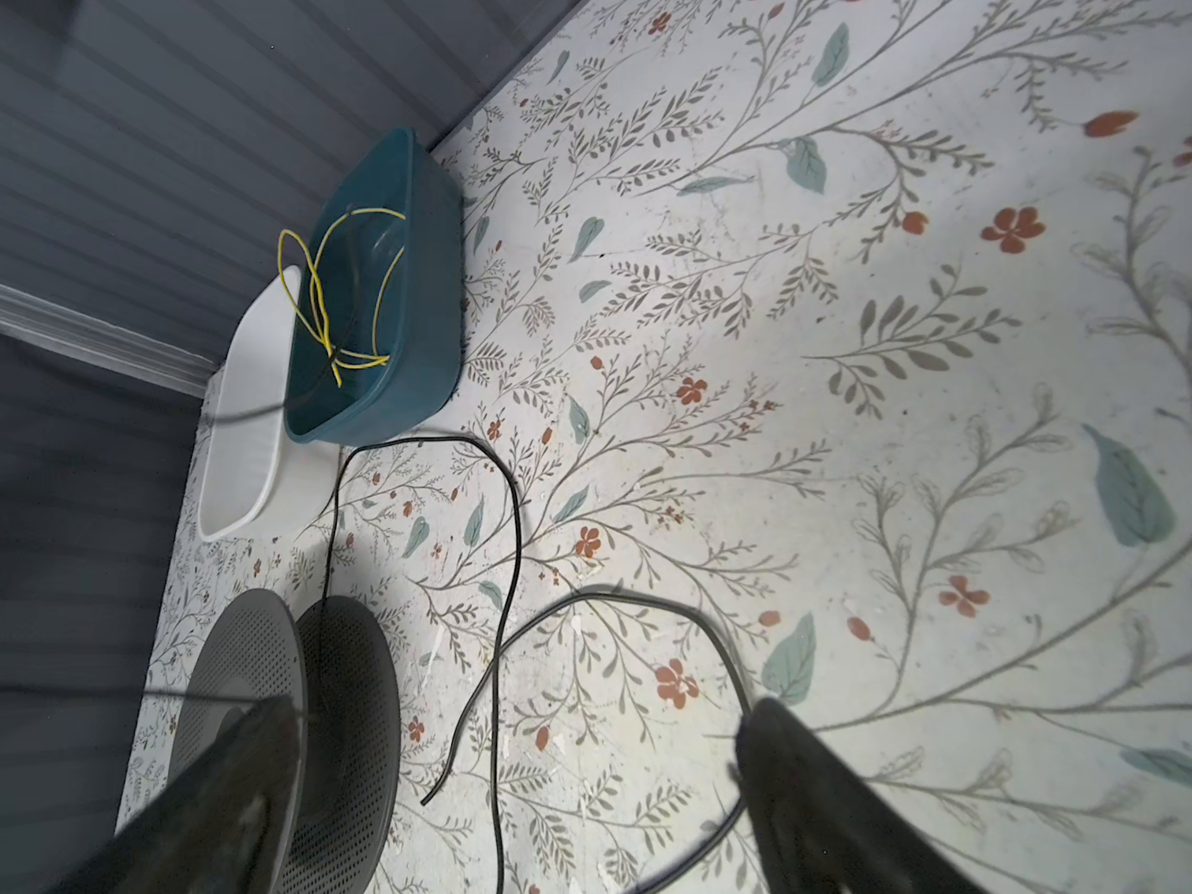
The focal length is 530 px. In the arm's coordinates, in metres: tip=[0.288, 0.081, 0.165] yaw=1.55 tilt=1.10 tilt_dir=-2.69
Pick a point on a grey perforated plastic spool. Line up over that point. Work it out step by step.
Grey perforated plastic spool: pixel (338, 842)
Spot straight below the gripper: (790, 710)
Gap right in the picture ≈ -0.295 m
Gap up in the picture ≈ -0.074 m
Picture right, in the arm's axes = (cos(yaw), sin(yaw)) = (cos(1.55), sin(1.55)) = (0.021, 1.000)
Picture up, in the arm's axes = (-sin(yaw), cos(yaw)) = (-1.000, 0.021)
Move = gap right × picture right + gap up × picture up = -0.295 × (0.021, 1.000) + (-0.074) × (-1.000, 0.021) = (0.068, -0.297) m
Goal = tip + move = (0.288, 0.081) + (0.068, -0.297) = (0.356, -0.216) m
Distance to move = √(0.068² + (-0.297)²) = 0.305 m
Lined up before moving (within 0.02 m)? 0.305 ≥ 0.02, so no
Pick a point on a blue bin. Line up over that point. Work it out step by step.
Blue bin: pixel (386, 398)
Spot straight below the gripper: (790, 710)
Gap right in the picture ≈ -0.204 m
Gap up in the picture ≈ 0.175 m
Picture right, in the arm's axes = (cos(yaw), sin(yaw)) = (cos(1.55), sin(1.55)) = (0.021, 1.000)
Picture up, in the arm's axes = (-sin(yaw), cos(yaw)) = (-1.000, 0.021)
Move = gap right × picture right + gap up × picture up = -0.204 × (0.021, 1.000) + 0.175 × (-1.000, 0.021) = (-0.179, -0.200) m
Goal = tip + move = (0.288, 0.081) + (-0.179, -0.200) = (0.109, -0.119) m
Distance to move = √((-0.179)² + (-0.200)²) = 0.268 m
Lined up before moving (within 0.02 m)? 0.268 ≥ 0.02, so no
